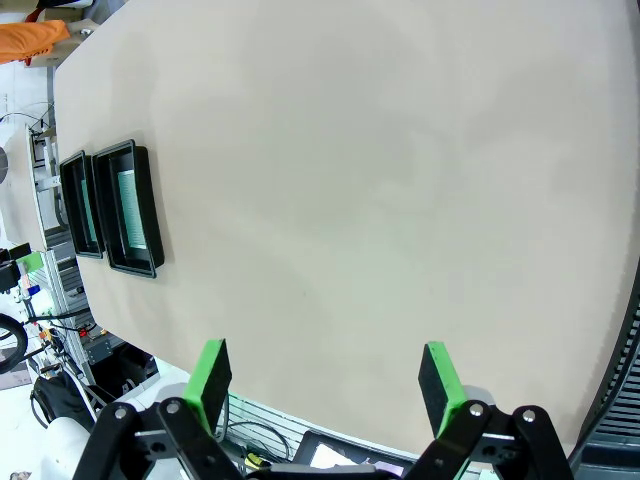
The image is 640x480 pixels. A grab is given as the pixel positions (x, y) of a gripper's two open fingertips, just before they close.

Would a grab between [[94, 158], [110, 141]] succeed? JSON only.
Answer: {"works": false, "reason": "slips"}

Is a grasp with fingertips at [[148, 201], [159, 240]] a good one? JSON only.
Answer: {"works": false, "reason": "too_narrow"}

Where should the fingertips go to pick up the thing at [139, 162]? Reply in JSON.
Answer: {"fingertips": [[127, 131], [127, 165]]}

